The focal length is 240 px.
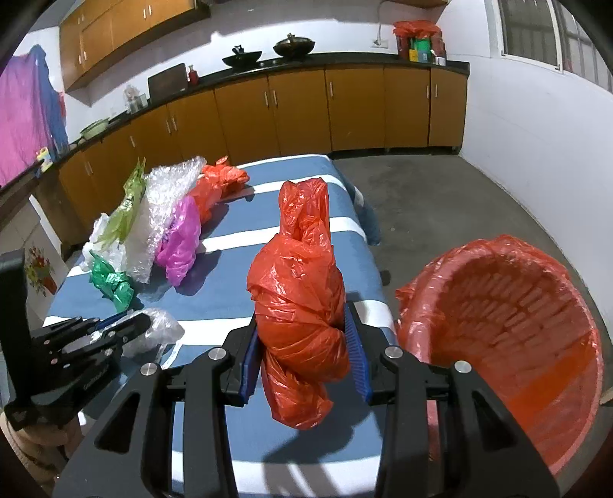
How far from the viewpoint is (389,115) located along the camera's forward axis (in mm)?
1452

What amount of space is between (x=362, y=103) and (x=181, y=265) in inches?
64.73

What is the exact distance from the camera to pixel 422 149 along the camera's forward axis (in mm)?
1702

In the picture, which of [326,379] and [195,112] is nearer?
[326,379]

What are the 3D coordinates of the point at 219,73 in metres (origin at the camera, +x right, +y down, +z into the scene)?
(-0.758, -1.529, 1.533)

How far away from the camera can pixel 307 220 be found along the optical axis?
12.6 centimetres

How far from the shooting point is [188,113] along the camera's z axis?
4.347 feet

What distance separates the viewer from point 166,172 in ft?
0.999

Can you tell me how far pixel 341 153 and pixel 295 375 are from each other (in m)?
1.823

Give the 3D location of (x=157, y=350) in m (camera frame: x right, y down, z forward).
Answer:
(-0.144, 0.098, 0.180)

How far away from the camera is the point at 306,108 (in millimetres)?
1410

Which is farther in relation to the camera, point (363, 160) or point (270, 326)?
point (363, 160)

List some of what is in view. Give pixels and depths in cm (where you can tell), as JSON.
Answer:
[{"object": "orange-lined bin", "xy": [509, 329]}, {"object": "knotted orange bag", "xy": [302, 299], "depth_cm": 9.3}]

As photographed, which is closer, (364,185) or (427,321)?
(427,321)

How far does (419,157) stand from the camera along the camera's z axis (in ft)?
5.354

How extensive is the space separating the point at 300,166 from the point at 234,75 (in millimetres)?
1333

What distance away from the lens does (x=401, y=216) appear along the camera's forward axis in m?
1.105

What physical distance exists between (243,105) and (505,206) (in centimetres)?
184.6
